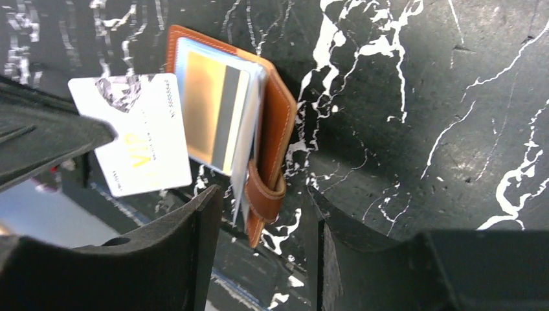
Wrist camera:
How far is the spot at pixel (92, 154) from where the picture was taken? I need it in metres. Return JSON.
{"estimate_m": 0.335}
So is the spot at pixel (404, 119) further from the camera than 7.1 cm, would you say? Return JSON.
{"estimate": true}
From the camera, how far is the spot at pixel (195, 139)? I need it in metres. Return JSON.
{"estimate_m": 0.235}
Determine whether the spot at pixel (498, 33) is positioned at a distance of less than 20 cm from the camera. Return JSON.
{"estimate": true}
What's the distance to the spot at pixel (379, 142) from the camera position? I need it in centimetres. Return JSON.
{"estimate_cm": 18.3}
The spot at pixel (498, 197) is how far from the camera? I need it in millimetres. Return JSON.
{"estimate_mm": 165}
